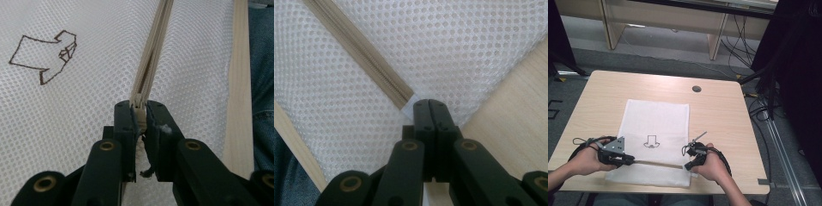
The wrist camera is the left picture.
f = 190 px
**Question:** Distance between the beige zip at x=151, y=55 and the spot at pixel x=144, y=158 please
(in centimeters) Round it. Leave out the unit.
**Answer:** 9

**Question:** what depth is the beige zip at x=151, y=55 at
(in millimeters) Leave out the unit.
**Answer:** 159

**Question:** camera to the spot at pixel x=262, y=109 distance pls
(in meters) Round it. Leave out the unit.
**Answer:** 0.23

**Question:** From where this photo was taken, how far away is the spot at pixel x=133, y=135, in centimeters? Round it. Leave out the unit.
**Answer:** 8

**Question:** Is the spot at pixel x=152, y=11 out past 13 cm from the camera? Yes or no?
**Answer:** Yes.

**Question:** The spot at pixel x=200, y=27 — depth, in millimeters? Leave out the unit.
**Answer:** 183

